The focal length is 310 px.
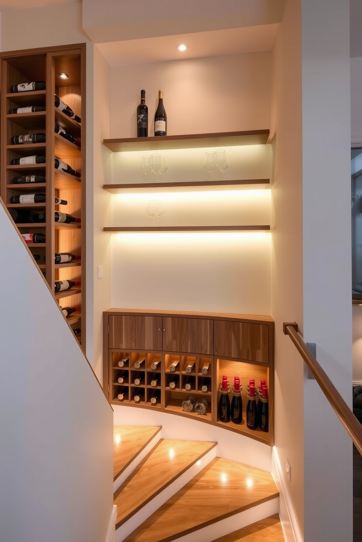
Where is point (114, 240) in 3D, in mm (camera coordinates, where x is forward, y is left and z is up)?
(2738, 582, 263)

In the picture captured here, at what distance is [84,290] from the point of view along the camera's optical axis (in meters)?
2.38

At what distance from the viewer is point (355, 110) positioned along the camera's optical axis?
8.67ft

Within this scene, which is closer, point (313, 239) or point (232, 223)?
point (313, 239)

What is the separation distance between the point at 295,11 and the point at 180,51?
1.11m

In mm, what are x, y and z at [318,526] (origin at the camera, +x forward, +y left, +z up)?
(1370, -600, -1120)

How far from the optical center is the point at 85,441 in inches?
46.7

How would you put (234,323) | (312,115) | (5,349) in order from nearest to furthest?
(5,349) → (312,115) → (234,323)

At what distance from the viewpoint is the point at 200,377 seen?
2.59 m

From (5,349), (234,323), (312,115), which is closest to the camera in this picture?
(5,349)

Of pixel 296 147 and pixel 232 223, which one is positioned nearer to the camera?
pixel 296 147

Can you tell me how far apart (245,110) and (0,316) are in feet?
7.97

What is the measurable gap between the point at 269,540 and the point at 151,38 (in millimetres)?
3363

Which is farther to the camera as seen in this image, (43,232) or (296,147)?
(43,232)

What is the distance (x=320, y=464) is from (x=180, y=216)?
1910mm

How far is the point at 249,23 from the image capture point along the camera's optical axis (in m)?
2.08

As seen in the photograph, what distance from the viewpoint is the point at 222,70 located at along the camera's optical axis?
2.51m

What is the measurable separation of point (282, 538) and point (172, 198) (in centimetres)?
242

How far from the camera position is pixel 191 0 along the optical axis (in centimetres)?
208

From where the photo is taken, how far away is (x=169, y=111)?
2.59 metres

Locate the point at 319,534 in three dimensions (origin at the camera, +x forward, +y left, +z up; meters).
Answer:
(1.37, -0.60, -1.16)

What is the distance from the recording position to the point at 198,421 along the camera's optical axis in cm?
250

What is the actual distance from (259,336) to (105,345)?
1.22 meters
